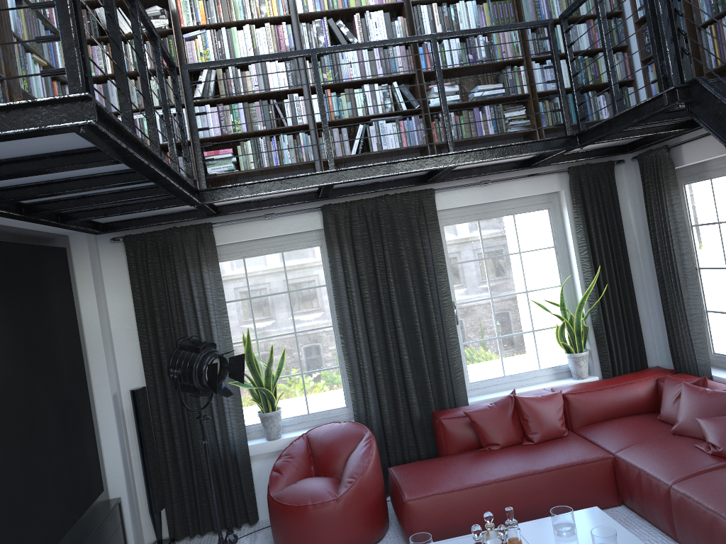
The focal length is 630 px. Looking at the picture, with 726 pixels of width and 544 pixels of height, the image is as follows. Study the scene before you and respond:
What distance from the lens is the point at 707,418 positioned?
157 inches

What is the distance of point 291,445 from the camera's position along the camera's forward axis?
15.5 ft

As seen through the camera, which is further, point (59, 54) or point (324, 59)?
point (324, 59)

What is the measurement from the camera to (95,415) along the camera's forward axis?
179 inches

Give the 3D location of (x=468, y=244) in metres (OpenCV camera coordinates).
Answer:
(0.90, -0.02, 5.38)

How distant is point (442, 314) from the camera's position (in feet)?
16.6

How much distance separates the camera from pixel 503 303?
17.7ft

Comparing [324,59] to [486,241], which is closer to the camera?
[324,59]

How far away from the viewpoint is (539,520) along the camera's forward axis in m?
3.63

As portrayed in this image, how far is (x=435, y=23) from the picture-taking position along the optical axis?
5.01 m

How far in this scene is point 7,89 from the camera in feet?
9.54

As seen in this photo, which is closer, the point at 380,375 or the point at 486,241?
the point at 380,375

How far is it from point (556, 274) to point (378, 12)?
2.66 m

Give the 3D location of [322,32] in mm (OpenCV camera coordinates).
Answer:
(-312, -1674, 4896)

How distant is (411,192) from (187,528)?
10.3 ft

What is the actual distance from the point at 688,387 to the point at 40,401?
4.17 metres

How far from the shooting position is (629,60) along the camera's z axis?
5.18 meters

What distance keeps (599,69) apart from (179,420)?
4.38 meters

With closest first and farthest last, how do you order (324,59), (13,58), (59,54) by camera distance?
(13,58) → (59,54) → (324,59)

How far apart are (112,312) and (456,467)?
2843 mm

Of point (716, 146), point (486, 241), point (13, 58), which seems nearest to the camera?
point (13, 58)

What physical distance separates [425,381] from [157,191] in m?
2.62

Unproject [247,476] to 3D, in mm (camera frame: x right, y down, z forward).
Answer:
(-895, 1774, 4851)
